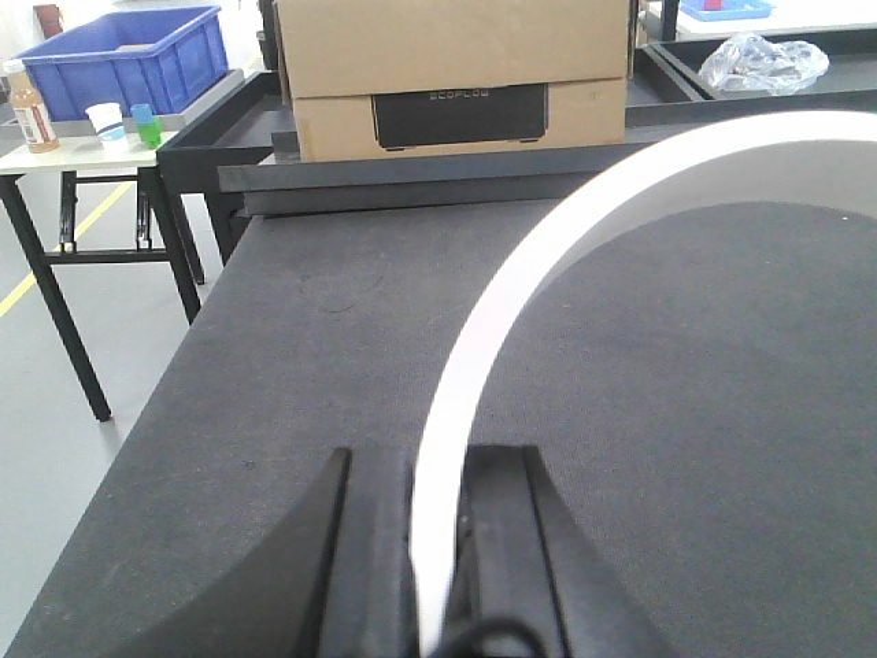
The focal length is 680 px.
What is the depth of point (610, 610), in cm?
7.0
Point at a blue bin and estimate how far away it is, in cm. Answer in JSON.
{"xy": [171, 61], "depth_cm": 158.5}
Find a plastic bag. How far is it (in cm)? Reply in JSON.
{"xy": [747, 62], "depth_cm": 167.7}
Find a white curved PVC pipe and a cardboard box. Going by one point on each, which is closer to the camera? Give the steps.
White curved PVC pipe: at (814, 158), depth ≈ 12.1 cm
Cardboard box: at (393, 78), depth ≈ 95.0 cm
Compare the depths: 12.1 < 95.0
Answer: white curved PVC pipe
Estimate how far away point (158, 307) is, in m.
2.390
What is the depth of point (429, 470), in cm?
9.5
